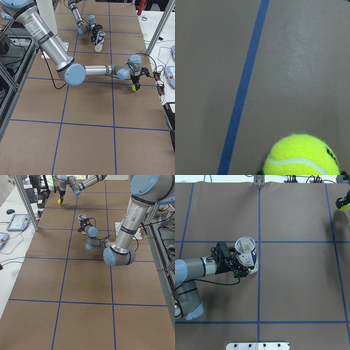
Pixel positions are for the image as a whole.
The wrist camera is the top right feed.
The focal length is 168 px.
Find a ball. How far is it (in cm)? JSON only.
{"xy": [301, 155], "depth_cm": 13.1}
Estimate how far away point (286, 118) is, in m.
0.186
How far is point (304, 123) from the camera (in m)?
0.187
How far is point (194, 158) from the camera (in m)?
0.166
